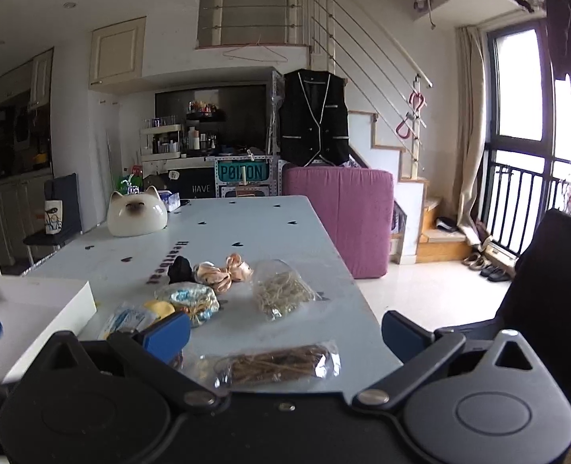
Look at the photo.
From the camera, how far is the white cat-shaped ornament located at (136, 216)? Around 70.3 centimeters.
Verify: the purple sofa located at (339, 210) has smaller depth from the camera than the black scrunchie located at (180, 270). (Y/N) N.
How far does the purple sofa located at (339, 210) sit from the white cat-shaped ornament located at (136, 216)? Around 141.8 centimeters.
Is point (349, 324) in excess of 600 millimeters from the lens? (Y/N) N.
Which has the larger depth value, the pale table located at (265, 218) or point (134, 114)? Point (134, 114).
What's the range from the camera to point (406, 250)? Around 224.1 centimeters.
